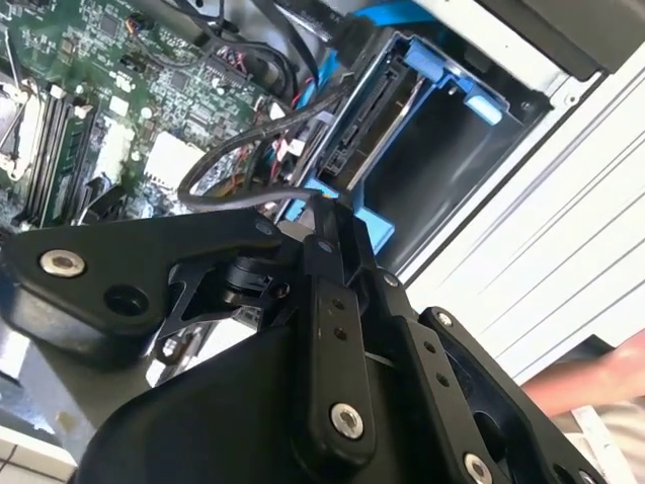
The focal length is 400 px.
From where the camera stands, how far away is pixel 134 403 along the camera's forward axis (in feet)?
0.202

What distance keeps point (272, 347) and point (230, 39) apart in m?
0.266

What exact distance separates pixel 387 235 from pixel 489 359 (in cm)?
10.2

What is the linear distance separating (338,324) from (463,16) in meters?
0.119

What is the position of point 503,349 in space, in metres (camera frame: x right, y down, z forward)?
(0.201, 0.119, 0.443)

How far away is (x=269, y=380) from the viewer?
7.7 centimetres

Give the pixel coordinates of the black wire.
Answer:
(197, 166)

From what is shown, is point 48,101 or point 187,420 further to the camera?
point 48,101

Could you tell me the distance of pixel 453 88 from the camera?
0.637 feet

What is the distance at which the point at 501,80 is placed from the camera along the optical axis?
0.534 feet

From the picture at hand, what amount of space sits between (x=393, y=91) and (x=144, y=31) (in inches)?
8.53

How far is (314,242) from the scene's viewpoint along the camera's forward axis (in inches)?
4.92

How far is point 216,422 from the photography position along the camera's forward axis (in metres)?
0.064

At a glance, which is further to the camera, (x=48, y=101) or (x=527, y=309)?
(x=527, y=309)

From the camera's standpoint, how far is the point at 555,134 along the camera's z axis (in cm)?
15.9

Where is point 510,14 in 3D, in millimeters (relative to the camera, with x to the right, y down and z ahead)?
(66, -79, 138)

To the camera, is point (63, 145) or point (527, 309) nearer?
point (63, 145)

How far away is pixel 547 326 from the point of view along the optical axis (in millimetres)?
421
